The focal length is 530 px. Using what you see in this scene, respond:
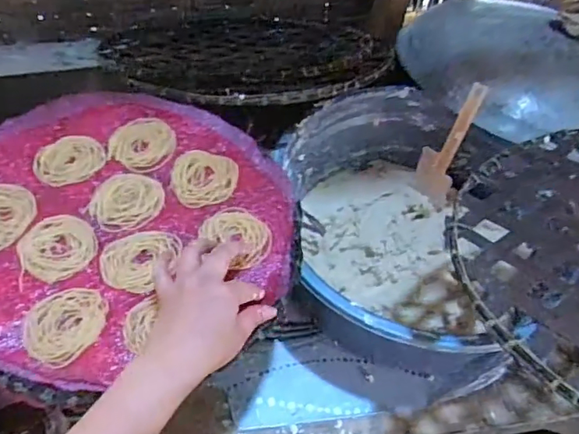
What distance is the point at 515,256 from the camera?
0.45 metres

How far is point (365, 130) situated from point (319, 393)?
15.58 inches

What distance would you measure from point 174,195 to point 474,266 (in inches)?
12.15

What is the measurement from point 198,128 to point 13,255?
245 millimetres

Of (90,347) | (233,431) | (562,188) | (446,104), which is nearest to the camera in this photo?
(90,347)

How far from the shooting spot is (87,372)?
0.44m

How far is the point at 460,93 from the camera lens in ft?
2.40

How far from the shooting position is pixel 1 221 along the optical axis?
0.53 metres

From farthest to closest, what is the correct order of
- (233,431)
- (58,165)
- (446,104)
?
(446,104) → (233,431) → (58,165)

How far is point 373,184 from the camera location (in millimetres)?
867

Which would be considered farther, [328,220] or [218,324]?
[328,220]

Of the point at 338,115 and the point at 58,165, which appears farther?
the point at 338,115

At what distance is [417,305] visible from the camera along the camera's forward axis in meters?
0.73

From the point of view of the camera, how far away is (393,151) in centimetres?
86.4

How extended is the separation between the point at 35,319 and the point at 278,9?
703 millimetres

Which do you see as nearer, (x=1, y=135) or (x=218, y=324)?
(x=218, y=324)

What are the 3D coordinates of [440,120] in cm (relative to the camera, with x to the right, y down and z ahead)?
(22.9, -14.6, 82.9)

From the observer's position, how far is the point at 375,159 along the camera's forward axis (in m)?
0.87

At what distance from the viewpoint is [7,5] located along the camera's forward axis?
2.875 feet

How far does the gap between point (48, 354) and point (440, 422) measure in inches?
19.21

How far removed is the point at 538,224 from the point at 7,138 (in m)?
0.56

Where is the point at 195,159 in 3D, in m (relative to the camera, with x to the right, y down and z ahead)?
(-0.105, -0.063, 0.593)

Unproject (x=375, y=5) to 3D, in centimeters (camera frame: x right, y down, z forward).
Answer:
(14.5, -35.5, 92.7)
